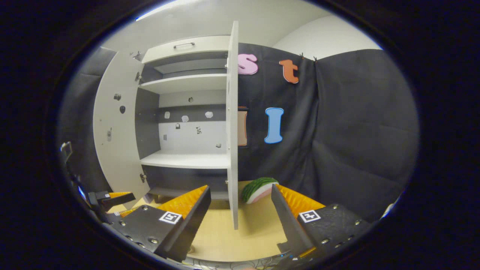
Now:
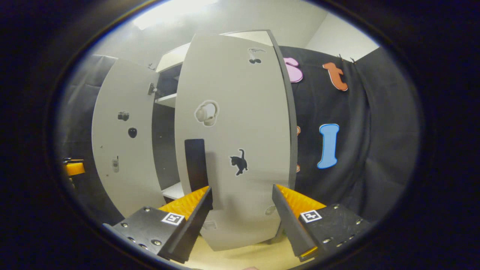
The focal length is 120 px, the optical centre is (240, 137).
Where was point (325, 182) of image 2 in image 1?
[273, 156]
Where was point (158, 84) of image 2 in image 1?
[142, 73]
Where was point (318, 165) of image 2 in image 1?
[265, 140]
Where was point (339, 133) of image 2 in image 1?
[284, 116]
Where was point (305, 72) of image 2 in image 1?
[260, 67]
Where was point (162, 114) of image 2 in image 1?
[143, 97]
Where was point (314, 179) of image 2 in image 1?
[263, 152]
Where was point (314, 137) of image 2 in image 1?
[261, 117]
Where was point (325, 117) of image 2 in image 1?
[272, 102]
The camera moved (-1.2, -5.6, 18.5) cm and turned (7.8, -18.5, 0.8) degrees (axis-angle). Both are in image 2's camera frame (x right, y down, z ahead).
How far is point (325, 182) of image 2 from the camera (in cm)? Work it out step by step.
Same point in image 1: (273, 156)
Lens distortion: too large to triangulate
Depth ≈ 61.4 cm
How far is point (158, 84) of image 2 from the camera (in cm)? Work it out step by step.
Same point in image 1: (142, 73)
Lens distortion: too large to triangulate
Depth ≈ 38.6 cm
